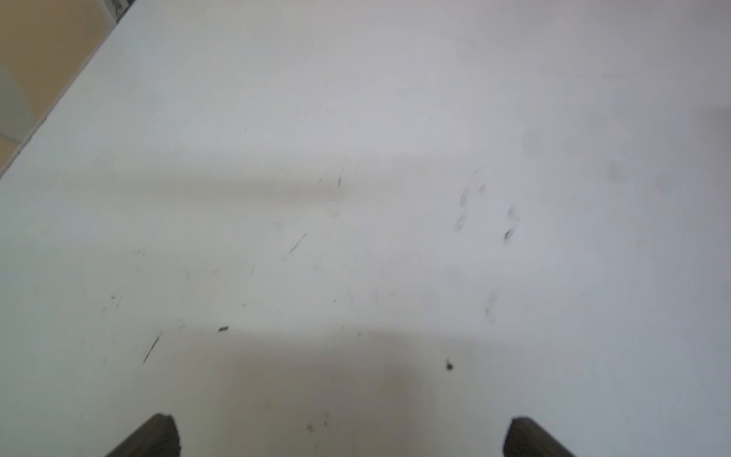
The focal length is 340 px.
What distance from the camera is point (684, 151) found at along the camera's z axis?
21.0 cm

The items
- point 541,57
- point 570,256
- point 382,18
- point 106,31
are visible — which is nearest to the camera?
point 570,256

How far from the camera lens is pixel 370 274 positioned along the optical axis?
16.8 cm

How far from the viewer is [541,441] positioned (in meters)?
0.08

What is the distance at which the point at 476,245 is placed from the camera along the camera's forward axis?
0.580ft

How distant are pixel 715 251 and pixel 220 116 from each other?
0.951ft

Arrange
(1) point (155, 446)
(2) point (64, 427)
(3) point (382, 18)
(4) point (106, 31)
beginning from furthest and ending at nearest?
(4) point (106, 31)
(3) point (382, 18)
(2) point (64, 427)
(1) point (155, 446)

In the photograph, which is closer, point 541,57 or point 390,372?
point 390,372

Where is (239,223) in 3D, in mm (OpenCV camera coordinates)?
(-71, -2, 185)

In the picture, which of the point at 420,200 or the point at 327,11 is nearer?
the point at 420,200

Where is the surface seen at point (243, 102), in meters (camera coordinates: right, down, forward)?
(-0.089, -0.085, 0.241)

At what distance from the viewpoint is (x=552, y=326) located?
0.507 feet

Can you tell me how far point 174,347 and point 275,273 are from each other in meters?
0.06

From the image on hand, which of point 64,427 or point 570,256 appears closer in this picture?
point 64,427

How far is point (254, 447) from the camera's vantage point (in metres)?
0.13

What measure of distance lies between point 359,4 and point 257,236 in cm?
24.1

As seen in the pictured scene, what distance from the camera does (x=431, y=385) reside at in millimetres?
141

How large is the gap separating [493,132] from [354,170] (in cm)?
9.2

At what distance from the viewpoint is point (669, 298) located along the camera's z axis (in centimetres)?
16.2

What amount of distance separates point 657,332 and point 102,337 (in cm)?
25.2

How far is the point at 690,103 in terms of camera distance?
0.761ft

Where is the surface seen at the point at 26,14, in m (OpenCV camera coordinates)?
(-0.279, -0.164, 0.265)
